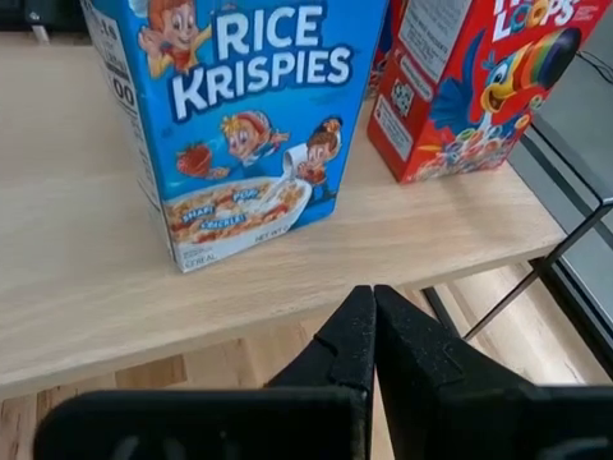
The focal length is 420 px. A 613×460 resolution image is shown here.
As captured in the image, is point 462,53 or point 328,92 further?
point 462,53

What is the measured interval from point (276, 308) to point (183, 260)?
40mm

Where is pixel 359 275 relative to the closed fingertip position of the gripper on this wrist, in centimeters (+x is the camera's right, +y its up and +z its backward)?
(0.4, -0.1, -7.1)

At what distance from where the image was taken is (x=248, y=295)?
0.167 metres

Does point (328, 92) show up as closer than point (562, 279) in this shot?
Yes

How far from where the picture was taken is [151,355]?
6.05 inches

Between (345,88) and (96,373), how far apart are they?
0.428 ft

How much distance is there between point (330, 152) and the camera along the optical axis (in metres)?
0.158

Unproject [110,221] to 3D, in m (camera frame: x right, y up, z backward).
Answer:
(-0.082, 0.004, -0.181)

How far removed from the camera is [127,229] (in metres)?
0.179

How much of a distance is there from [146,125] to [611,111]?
9.131 ft

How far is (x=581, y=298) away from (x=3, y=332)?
39.7 centimetres

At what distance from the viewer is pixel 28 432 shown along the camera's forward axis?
0.849 ft

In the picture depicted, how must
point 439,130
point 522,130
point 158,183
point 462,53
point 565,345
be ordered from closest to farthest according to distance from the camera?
point 158,183
point 462,53
point 439,130
point 522,130
point 565,345

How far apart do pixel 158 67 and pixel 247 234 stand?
80mm

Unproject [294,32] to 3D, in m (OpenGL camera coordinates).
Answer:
(-0.003, 0.054, -0.114)

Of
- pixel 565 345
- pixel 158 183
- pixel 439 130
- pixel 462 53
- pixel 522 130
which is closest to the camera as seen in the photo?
pixel 158 183

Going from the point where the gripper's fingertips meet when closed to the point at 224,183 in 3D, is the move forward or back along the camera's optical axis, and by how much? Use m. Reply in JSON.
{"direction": "forward", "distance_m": 0.033}

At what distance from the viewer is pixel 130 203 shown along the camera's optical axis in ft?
0.615

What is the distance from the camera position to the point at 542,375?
316 millimetres

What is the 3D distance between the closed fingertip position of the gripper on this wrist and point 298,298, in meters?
0.066

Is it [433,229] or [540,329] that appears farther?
[540,329]

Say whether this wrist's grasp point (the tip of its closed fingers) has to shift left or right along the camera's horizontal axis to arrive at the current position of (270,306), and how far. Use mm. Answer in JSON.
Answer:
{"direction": "left", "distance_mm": 33}

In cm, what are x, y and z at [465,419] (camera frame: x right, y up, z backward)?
(1.9, -2.2, -4.7)

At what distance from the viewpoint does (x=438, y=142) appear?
0.646 ft

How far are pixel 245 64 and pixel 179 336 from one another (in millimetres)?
97

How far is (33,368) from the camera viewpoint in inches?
5.59
